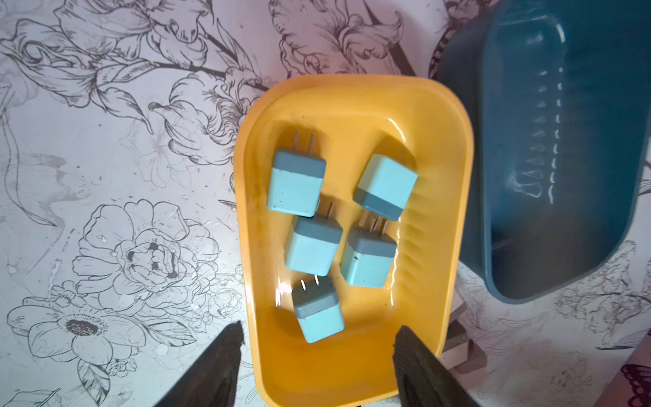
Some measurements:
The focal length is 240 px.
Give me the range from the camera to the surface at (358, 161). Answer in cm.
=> 22.6 centimetres
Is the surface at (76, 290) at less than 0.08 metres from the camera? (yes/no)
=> no
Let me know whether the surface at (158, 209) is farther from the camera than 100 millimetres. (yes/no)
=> yes
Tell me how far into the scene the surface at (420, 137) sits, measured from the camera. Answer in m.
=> 0.211 metres
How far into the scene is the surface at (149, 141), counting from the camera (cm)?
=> 18.3 centimetres
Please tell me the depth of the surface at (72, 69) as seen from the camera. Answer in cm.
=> 16.2 centimetres
